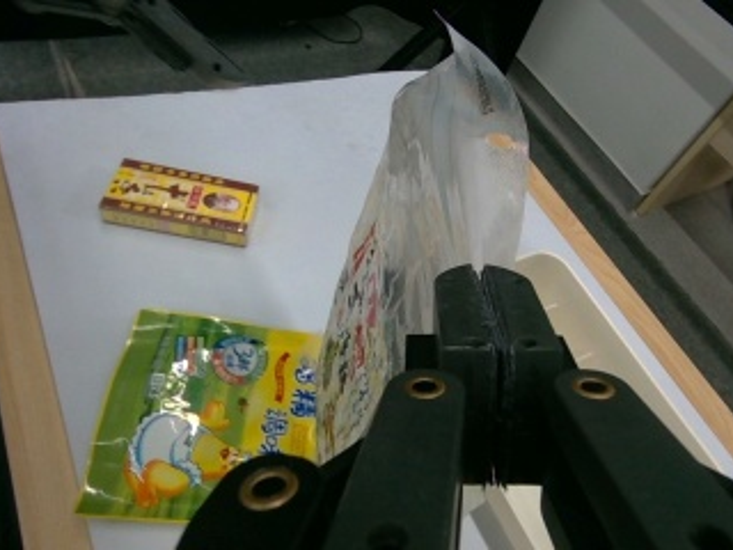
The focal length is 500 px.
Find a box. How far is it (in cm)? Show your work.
Pixel: (163, 200)
Endpoints: (106, 187), (252, 217)
Apparent size = √((252 − 106)² + (217 − 187)²) = 149 px
Actual size ≈ 12.3 cm
Distance = focal length × actual size / apparent size = 500 × 12.3 / 149 = 41.3 cm
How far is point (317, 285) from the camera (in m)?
0.46
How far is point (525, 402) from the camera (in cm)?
7.9
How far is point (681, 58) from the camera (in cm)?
134.1
